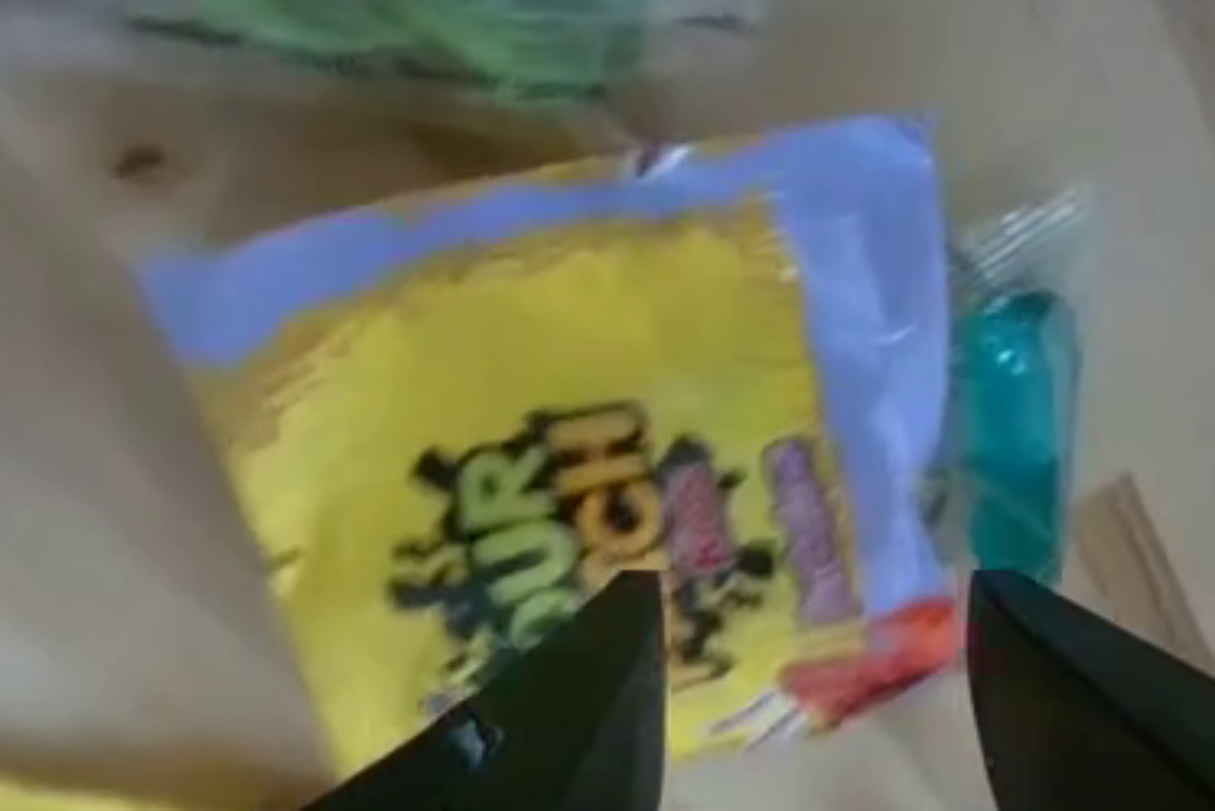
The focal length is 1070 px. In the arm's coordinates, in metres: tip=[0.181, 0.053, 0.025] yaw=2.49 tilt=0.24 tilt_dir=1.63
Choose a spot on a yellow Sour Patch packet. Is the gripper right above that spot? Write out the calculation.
Yellow Sour Patch packet: pixel (513, 408)
Spot straight below the gripper: (819, 551)
Error right in the image ≈ -0.033 m
Error up in the image ≈ 0.019 m
Image right, in the arm's axes = (cos(yaw), sin(yaw)) = (cos(2.49), sin(2.49)) = (-0.795, 0.606)
Image up, in the arm's axes = (-sin(yaw), cos(yaw)) = (-0.606, -0.795)
Move = error right × image right + error up × image up = -0.033 × (-0.795, 0.606) + 0.019 × (-0.606, -0.795) = (0.015, -0.035) m
New position = tip + move = (0.181, 0.053) + (0.015, -0.035) = (0.196, 0.018) m
Distance to move = √(0.015² + (-0.035)²) = 0.038 m
Lined up (within 0.02 m)? 0.038 ≥ 0.02, so no
